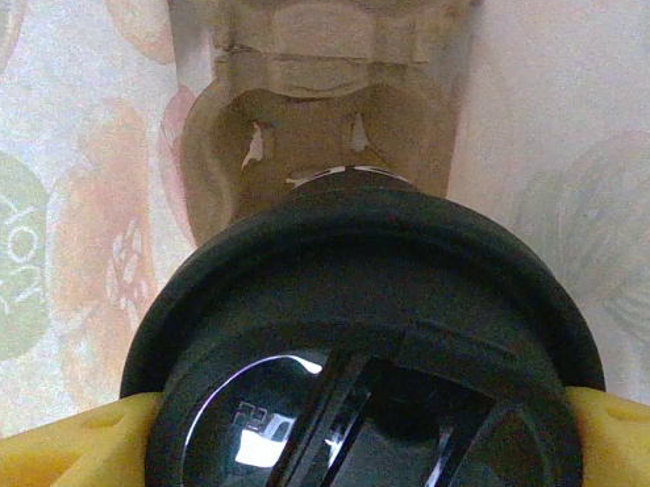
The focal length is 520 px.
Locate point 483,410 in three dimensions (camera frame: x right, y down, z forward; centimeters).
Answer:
(2.2, 2.3, 7.2)

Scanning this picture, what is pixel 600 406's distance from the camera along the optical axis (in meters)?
0.080

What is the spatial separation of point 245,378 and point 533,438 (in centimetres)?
4.2

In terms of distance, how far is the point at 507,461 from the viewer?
0.075 m

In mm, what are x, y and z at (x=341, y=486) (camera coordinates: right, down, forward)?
(3, 37, 79)

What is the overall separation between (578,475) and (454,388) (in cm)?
2.6

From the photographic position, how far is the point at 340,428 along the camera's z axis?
7.6 cm

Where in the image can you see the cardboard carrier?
[316,53]

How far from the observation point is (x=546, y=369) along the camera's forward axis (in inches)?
2.84

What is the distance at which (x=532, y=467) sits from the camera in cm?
7.4

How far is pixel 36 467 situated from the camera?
7.5 centimetres

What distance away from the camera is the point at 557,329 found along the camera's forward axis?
0.084 metres

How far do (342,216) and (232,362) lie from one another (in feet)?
0.087

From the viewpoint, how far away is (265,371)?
75mm
